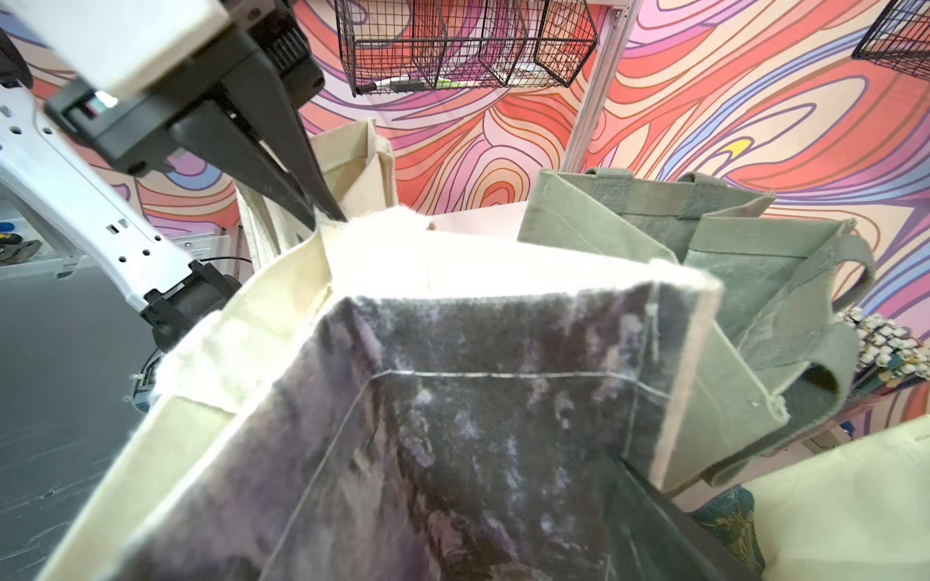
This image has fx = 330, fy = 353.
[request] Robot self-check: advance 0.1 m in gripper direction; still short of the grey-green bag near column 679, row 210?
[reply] Yes.
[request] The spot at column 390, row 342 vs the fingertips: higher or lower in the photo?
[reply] Higher.
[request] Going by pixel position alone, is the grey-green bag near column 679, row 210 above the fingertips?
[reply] Yes.
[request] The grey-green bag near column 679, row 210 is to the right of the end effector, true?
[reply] Yes.
